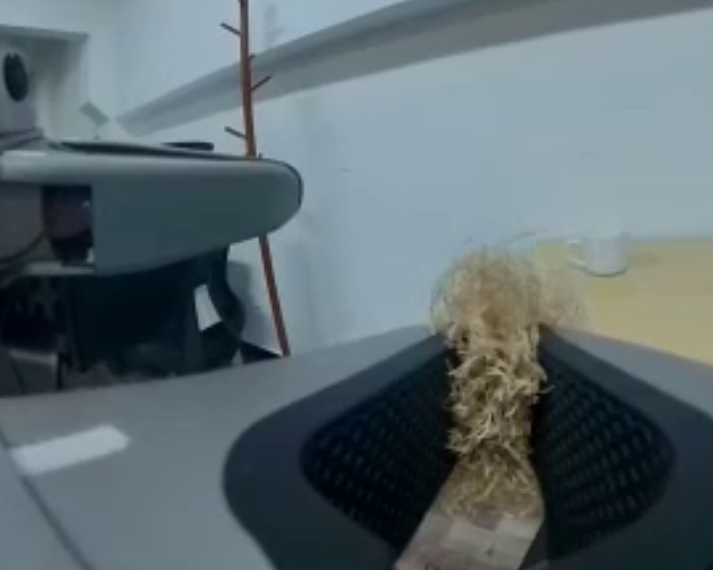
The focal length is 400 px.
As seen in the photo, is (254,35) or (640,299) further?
(254,35)

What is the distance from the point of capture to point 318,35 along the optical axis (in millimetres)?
1222

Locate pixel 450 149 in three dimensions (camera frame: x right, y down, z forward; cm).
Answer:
(27.1, -40.0, 114.0)

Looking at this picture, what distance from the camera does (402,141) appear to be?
124.9 cm

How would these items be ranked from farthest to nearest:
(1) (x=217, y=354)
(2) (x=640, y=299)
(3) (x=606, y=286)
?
(1) (x=217, y=354) → (3) (x=606, y=286) → (2) (x=640, y=299)

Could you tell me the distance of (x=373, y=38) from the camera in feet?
3.922

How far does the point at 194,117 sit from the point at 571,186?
2069mm

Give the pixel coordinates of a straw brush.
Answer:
(489, 347)

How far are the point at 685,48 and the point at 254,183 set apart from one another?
3.352 ft

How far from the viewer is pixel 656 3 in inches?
23.30

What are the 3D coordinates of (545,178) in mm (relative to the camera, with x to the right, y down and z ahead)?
(499, -267, 968)

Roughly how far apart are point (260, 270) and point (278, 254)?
19.1 cm

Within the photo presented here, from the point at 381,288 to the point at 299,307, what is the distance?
20.86 inches

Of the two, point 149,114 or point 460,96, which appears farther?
point 149,114

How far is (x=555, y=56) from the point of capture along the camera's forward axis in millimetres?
820

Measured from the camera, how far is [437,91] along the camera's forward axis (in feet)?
3.606

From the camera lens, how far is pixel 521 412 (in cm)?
9.9

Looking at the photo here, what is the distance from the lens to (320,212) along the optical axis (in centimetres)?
163.0
